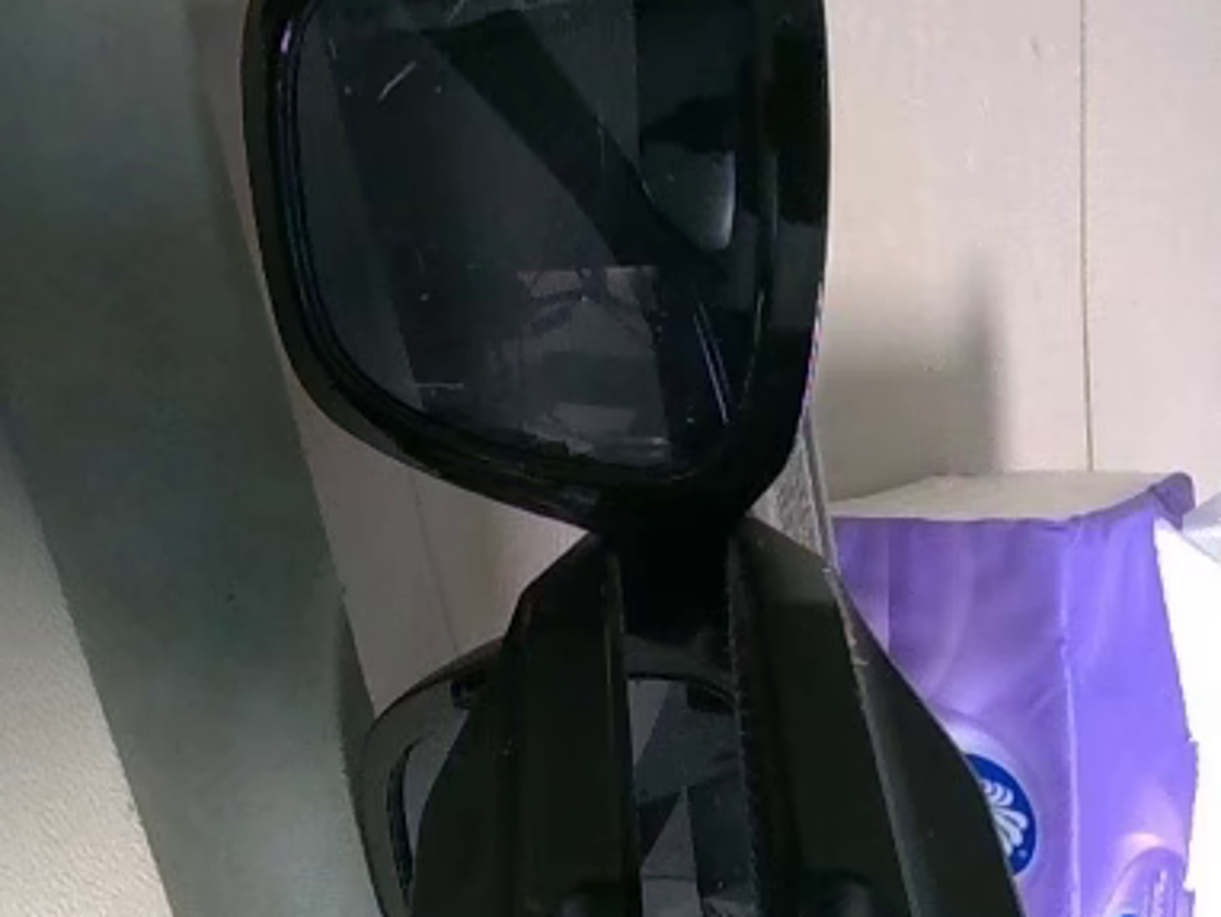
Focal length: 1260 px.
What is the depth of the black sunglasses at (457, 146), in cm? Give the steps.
True span ≈ 5.6 cm
Edge pixels: (248, 158), (829, 126)
Apparent span = √((829 − 248)² + (158 − 126)²) = 582 px
Distance from the camera = focal length × true span / apparent span = 1260 × 5.6 / 582 = 12.1 cm
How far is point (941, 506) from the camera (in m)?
0.267
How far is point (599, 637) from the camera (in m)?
0.110
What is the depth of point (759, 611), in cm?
11.1
